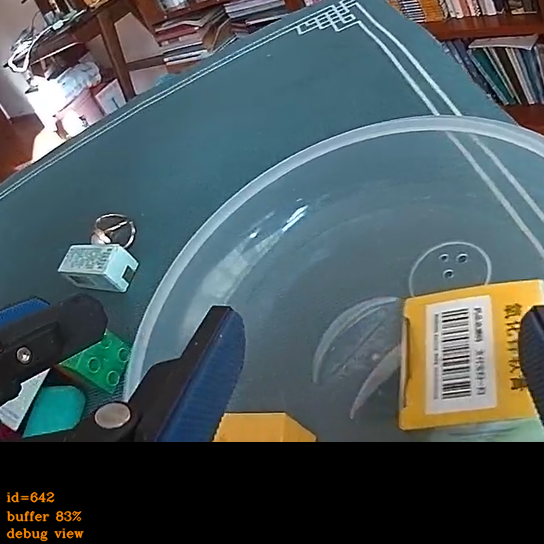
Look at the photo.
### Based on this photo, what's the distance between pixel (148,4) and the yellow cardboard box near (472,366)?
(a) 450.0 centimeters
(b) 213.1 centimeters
(b) 213.1 centimeters

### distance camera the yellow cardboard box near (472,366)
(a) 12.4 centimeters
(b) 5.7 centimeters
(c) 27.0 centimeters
(a) 12.4 centimeters

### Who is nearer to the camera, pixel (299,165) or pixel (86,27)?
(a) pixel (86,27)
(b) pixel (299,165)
(b) pixel (299,165)

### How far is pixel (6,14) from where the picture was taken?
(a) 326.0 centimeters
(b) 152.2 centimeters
(a) 326.0 centimeters

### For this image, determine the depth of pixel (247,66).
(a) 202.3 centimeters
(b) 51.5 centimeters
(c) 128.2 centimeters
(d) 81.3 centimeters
(b) 51.5 centimeters

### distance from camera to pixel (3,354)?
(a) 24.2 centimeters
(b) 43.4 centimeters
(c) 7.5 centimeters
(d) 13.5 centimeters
(d) 13.5 centimeters

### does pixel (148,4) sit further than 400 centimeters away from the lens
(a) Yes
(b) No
(b) No

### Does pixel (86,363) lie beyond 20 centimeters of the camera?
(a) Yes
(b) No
(a) Yes

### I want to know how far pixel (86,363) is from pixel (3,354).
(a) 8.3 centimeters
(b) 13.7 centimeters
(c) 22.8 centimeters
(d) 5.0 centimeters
(b) 13.7 centimeters

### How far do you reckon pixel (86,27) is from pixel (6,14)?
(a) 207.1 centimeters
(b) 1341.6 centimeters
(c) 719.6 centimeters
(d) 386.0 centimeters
(a) 207.1 centimeters

